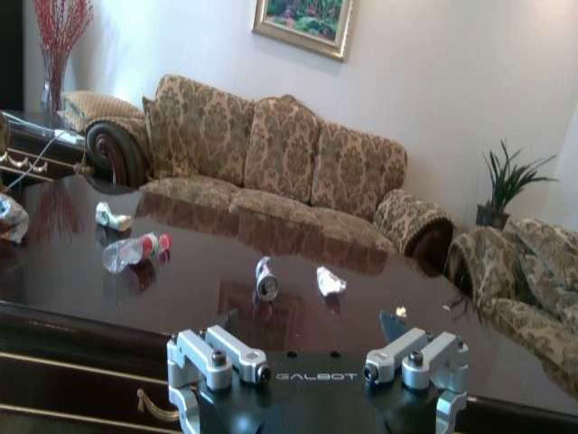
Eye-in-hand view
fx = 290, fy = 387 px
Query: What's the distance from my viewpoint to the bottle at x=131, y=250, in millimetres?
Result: About 711 millimetres.
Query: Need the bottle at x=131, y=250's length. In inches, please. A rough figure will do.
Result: That's around 8 inches.
